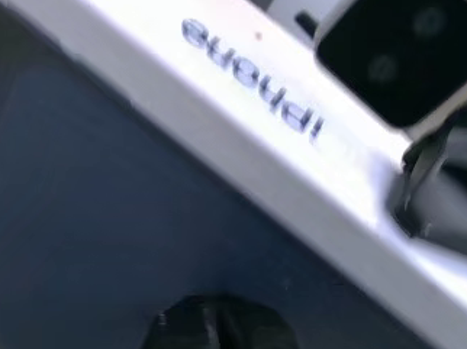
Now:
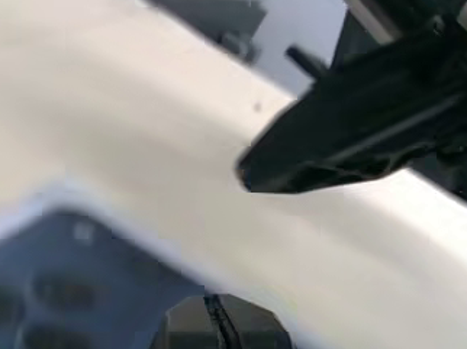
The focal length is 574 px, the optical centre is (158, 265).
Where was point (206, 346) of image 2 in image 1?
on the gripper
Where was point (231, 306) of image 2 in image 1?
on the gripper
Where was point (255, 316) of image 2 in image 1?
on the gripper
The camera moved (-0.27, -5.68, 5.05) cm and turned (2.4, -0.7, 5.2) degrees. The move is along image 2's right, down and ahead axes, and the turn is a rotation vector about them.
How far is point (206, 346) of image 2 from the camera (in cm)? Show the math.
Match in image 1: it moves with the camera, so can't triangulate
Estimated depth: about 7.4 cm
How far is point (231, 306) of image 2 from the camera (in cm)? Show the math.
Match in image 1: it moves with the camera, so can't triangulate
Estimated depth: about 8.4 cm
